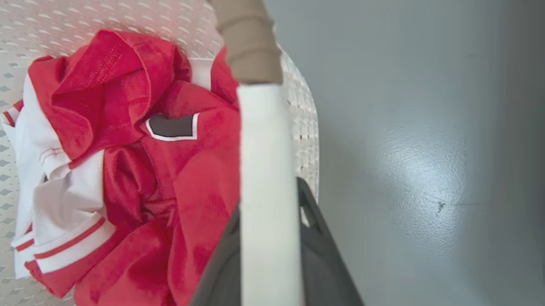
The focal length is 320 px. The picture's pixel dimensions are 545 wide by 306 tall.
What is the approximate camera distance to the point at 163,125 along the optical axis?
0.595 feet

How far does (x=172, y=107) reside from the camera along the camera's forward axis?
19.2 centimetres

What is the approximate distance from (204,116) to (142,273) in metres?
0.09

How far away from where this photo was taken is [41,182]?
19.5 cm

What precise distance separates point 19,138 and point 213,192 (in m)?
0.15

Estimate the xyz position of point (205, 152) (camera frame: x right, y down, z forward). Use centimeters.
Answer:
(-3.5, 0.0, 16.5)

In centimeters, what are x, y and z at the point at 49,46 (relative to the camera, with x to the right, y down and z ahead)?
(-14.4, -6.9, 19.8)

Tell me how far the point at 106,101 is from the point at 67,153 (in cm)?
4.0

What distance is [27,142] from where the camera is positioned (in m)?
0.20

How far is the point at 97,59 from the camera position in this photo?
0.18 m

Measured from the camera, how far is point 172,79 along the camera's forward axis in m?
0.19

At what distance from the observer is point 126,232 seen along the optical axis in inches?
7.36

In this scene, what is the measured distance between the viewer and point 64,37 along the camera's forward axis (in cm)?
19.3

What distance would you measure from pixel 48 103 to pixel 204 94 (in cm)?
9.9

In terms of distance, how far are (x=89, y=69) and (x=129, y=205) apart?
0.09 meters

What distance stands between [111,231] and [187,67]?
110mm

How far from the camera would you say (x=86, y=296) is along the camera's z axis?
170mm

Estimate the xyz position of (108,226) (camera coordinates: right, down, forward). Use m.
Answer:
(-0.097, 0.044, 0.182)
